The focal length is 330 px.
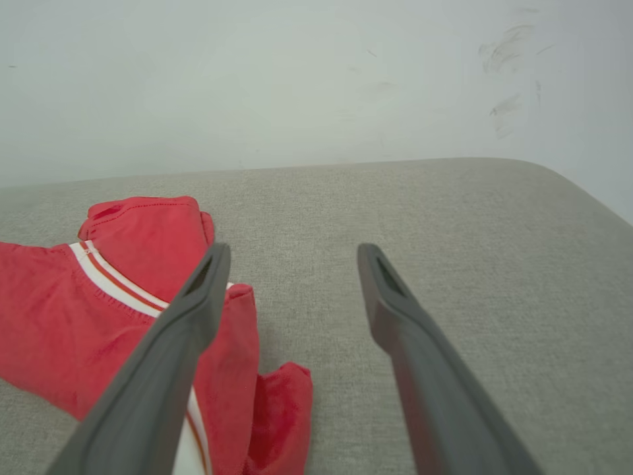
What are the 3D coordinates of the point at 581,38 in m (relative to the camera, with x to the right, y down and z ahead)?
(0.411, -0.308, 0.503)

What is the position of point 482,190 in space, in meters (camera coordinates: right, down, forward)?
(0.183, -0.052, 0.366)

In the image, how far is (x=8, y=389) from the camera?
0.184 meters

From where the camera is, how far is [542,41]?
0.506 m

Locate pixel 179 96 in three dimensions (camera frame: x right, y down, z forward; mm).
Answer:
(-239, -246, 536)

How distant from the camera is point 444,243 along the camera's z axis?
0.290m

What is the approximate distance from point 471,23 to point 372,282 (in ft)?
1.855

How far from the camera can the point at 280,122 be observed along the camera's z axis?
0.568 metres

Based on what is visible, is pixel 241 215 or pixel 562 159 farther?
pixel 562 159

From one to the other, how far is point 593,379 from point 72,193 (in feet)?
1.825

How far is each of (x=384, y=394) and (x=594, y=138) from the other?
0.668m

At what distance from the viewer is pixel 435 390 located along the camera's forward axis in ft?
0.216

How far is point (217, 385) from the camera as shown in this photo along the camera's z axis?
0.129 meters

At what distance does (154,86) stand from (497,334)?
59.7 cm

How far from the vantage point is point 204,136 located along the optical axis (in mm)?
578

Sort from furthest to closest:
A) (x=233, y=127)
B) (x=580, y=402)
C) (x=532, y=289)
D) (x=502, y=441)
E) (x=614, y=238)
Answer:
(x=233, y=127)
(x=614, y=238)
(x=532, y=289)
(x=580, y=402)
(x=502, y=441)

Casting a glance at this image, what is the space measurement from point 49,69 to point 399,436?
721 mm

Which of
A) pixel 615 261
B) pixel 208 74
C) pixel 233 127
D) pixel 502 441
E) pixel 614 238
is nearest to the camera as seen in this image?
pixel 502 441

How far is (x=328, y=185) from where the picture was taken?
384mm

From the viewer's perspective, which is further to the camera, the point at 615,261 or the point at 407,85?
the point at 407,85

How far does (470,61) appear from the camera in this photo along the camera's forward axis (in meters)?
0.520

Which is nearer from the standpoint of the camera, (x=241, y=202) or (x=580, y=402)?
(x=580, y=402)

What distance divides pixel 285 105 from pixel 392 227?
0.353 meters
